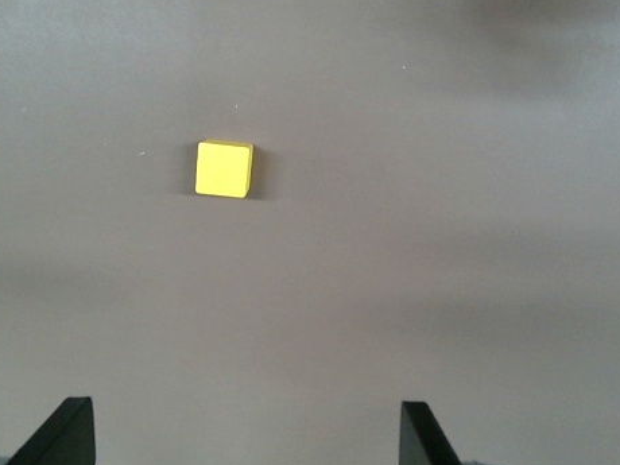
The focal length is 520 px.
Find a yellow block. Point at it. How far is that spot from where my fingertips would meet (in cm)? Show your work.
Where the fingertips would meet: pixel (252, 414), depth ≈ 16.4 cm
Yellow block: pixel (224, 162), depth ≈ 50.1 cm
Forward = object depth − fingertip depth = 50.1 − 16.4 = 33.7 cm
Right of the fingertips ≈ -4.9 cm
Down from the fingertips ≈ -11.9 cm
Distance = √(forward² + right² + down²) = √(33.7² + (-4.9)² + (-11.9)²) = 36.1 cm
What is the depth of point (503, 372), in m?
0.60
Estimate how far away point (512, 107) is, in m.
0.53
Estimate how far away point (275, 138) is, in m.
0.54
